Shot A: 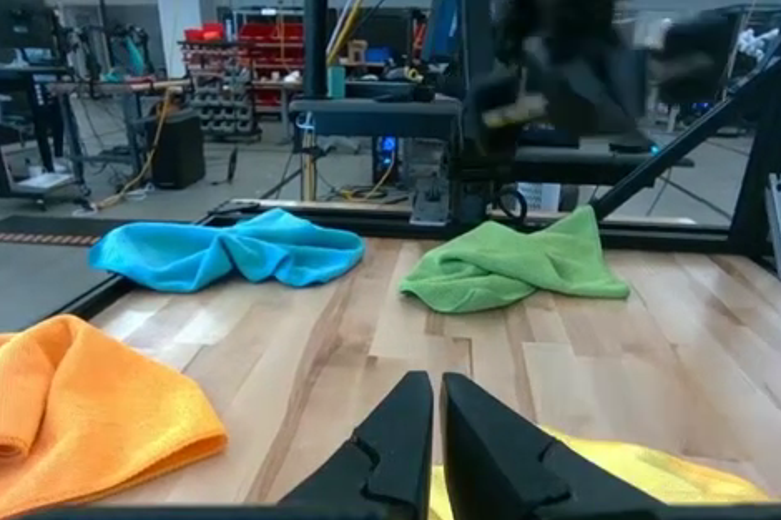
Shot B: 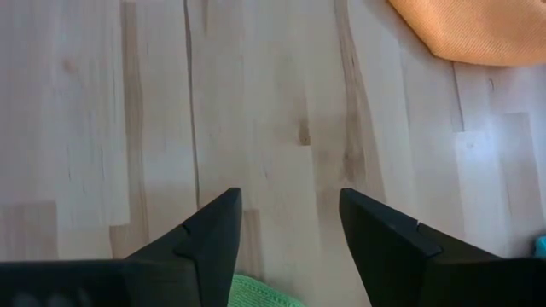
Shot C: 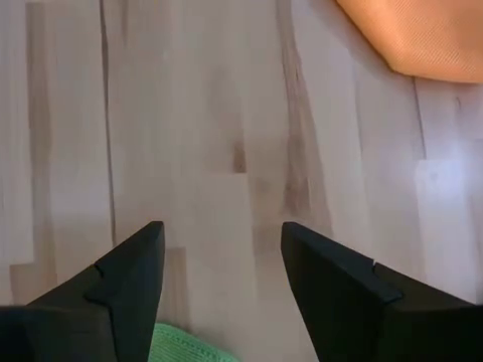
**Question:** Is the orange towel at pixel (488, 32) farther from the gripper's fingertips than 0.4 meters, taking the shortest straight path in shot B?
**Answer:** No.

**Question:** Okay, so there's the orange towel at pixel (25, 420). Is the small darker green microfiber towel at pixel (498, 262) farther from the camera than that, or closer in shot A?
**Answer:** farther

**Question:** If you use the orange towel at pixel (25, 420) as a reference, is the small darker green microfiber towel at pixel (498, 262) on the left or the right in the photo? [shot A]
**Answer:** right

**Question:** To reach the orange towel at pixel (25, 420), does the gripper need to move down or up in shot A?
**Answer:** down

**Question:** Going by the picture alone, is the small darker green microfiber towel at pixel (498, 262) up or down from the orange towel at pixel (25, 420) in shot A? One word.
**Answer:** up

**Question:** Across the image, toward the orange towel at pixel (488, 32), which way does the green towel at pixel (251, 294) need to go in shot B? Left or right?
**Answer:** right

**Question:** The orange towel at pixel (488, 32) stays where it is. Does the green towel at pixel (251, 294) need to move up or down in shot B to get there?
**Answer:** up

